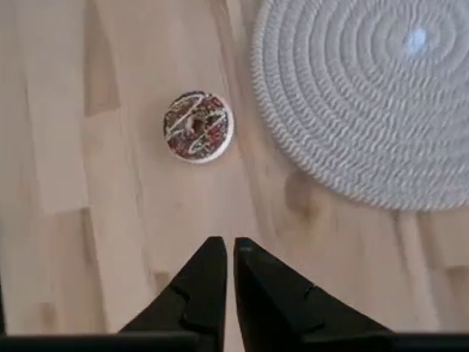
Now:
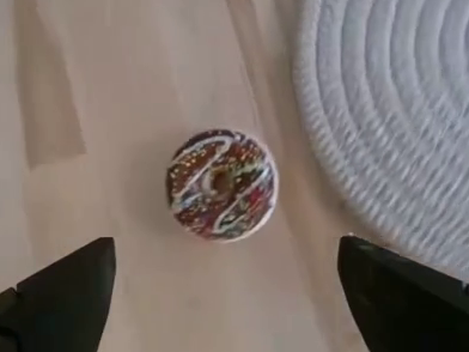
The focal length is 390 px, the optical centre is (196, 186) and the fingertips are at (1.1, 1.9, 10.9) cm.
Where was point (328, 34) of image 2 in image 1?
[271, 33]
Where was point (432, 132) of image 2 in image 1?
[331, 96]
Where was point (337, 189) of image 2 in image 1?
[270, 131]
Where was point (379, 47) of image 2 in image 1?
[302, 41]
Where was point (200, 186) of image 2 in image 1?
[184, 125]
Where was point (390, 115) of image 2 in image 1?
[306, 85]
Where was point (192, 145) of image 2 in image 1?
[180, 99]
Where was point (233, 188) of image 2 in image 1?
[204, 128]
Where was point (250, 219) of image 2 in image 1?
[211, 145]
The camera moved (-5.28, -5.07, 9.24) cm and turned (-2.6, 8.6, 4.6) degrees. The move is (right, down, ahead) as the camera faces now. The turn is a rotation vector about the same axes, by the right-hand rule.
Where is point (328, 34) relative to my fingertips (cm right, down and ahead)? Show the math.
Same point in image 1: (271, 33)
Lens distortion: small
Corrected for the turn = (271, 33) rotated by (2.6, -8.6, -4.6) degrees = (199, 11)
Shift in x = 199 - 328 = -129 px
Pixels from centre = 199 - 196 = 3 px
Depth = (focal length · move right - pixels from centre · move ahead) / shift = (390 · (-5.28) - 3 · 9.24) / (-129) = (-2059.2 - 27.72) / (-129) = -2086.92 / (-129) = 16.2 cm
Right of the camera = (x - centre x) · depth / focal length = (328 - 196) · 16.2 / 390 = 5.5 cm
Down from the camera = (y - centre y) · depth / focal length = (34 - 186) · 16.2 / 390 = -6.3 cm
Offset = (right, down, depth) - fingertips = (5.5, -6.3, 16.2) - (1.1, 1.9, 10.9) = (4.4, -8.2, 5.3) cm
Between the fingers? no
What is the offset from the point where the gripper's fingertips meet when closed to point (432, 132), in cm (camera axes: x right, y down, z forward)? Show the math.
Same point in image 1: (331, 96)
Lens distortion: small
Corrected for the turn = (331, 96) rotated by (2.6, -8.6, -4.6) degrees = (261, 73)
Shift in x = 261 - 432 = -171 px
Pixels from centre = 261 - 196 = 65 px
Depth = (focal length · move right - pixels from centre · move ahead) / shift = (390 · (-5.28) - 65 · 9.24) / (-171) = (-2059.2 - 600.6) / (-171) = -2659.8 / (-171) = 15.6 cm
Right of the camera = (x - centre x) · depth / focal length = (432 - 196) · 15.6 / 390 = 9.4 cm
Down from the camera = (y - centre y) · depth / focal length = (132 - 186) · 15.6 / 390 = -2.2 cm
Offset = (right, down, depth) - fingertips = (9.4, -2.2, 15.6) - (1.1, 1.9, 10.9) = (8.3, -4.1, 4.7) cm
Between the fingers? no
